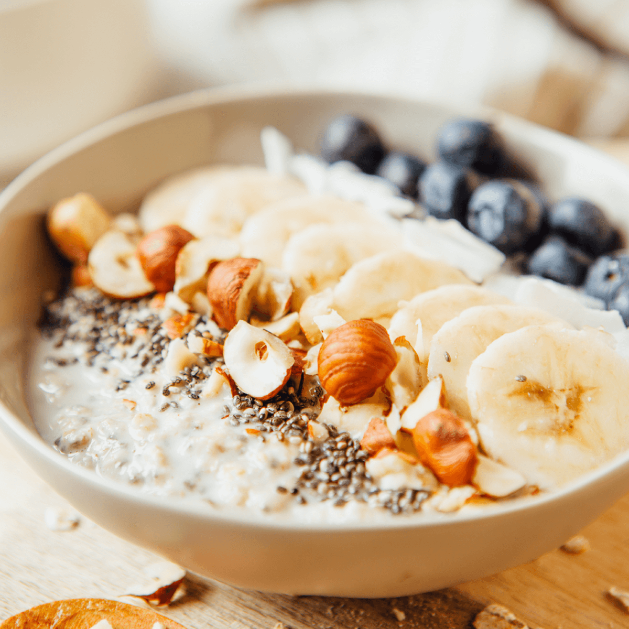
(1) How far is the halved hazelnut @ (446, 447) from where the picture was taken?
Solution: Approx. 15.7 centimeters.
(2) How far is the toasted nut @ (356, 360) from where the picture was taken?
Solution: Approx. 16.4 centimeters.
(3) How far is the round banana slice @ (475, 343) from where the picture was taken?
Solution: Approx. 17.0 centimeters.
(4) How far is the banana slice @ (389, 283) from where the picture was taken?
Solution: Approx. 18.5 centimeters.
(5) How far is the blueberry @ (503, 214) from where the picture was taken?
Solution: Approx. 21.4 centimeters.
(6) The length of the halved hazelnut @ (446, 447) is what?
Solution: Approx. 1.4 centimeters.
